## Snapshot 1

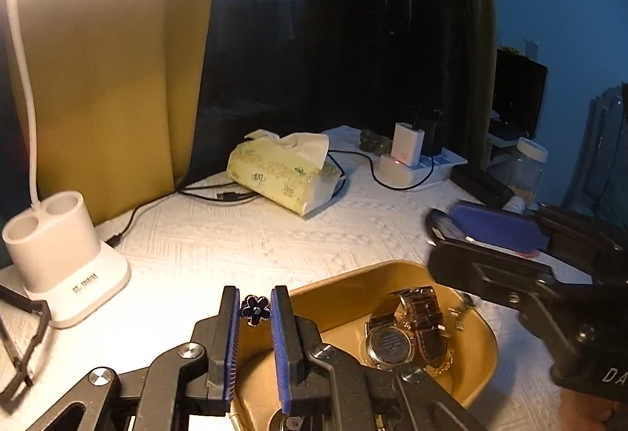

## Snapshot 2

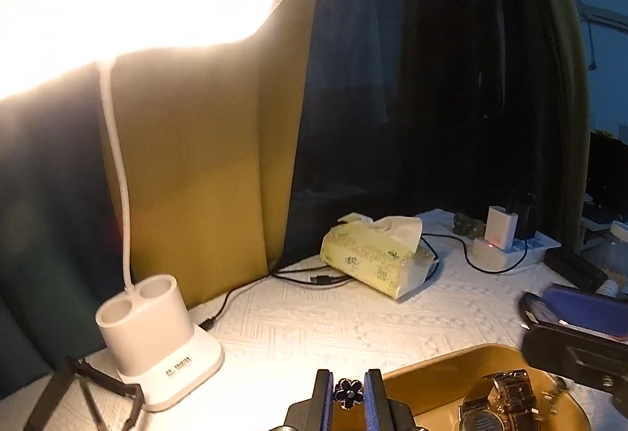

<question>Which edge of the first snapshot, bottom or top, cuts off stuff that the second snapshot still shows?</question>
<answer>top</answer>
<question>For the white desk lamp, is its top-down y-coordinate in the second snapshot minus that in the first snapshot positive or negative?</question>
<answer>positive</answer>
